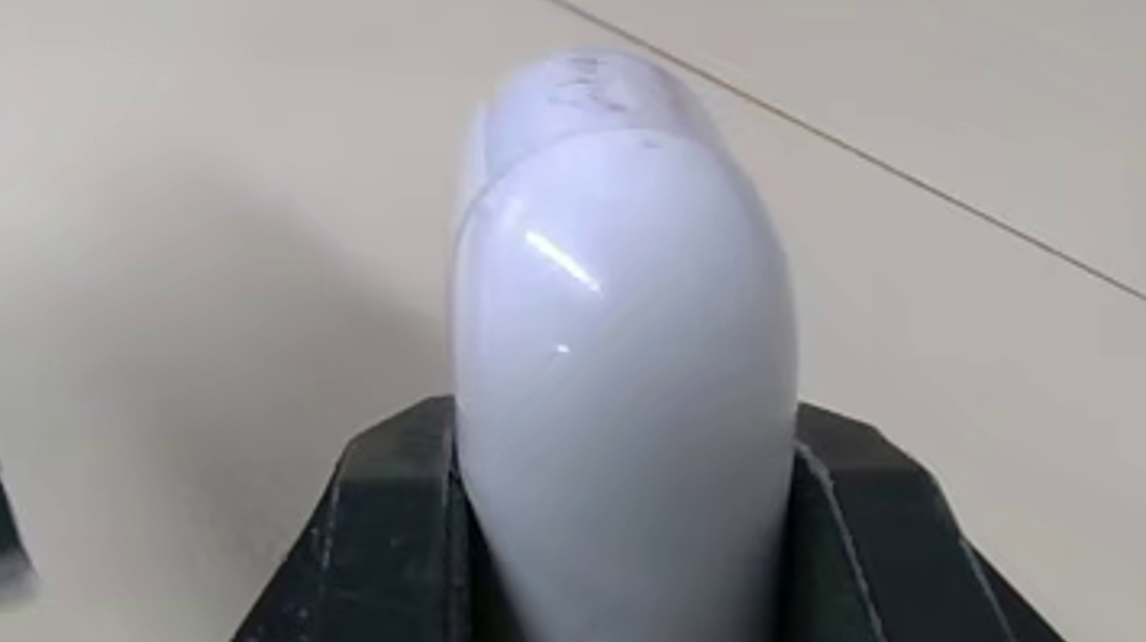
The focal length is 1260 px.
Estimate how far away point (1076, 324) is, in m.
0.259
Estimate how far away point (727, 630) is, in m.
0.075
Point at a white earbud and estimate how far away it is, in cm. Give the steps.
Position in the image: (618, 272)
Edge pixels: (460, 453), (792, 453)
Size in the image = 792 - 460 = 332 px
Physical size: about 2.0 cm
Depth = focal length * physical size / size in the image = 1260 * 2.0 / 332 = 7.6 cm
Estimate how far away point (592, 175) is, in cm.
7.4
